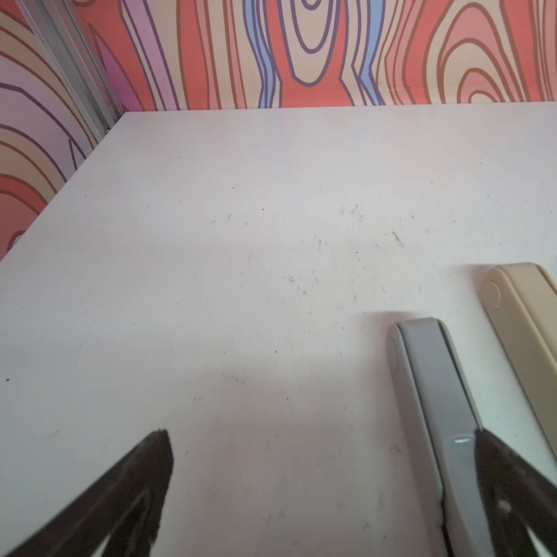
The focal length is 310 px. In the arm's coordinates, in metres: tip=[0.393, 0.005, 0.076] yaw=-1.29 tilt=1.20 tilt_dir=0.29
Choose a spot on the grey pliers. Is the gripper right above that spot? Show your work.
Grey pliers: pixel (433, 386)
Spot straight below the gripper: (319, 492)
Offset right in the image ~ 0.054 m
Offset up in the image ~ 0.034 m
Image right, in the arm's axes = (cos(yaw), sin(yaw)) = (cos(-1.29), sin(-1.29)) = (0.277, -0.961)
Image up, in the arm's axes = (-sin(yaw), cos(yaw)) = (0.961, 0.277)
Move = offset right * image right + offset up * image up = 0.054 * (0.277, -0.961) + 0.034 * (0.961, 0.277) = (0.048, -0.042) m
New position = tip + move = (0.393, 0.005) + (0.048, -0.042) = (0.441, -0.037) m
Distance to move = sqrt(0.048**2 + (-0.042)**2) = 0.064 m
Lined up (within 0.02 m)? 0.064 >= 0.02, so no
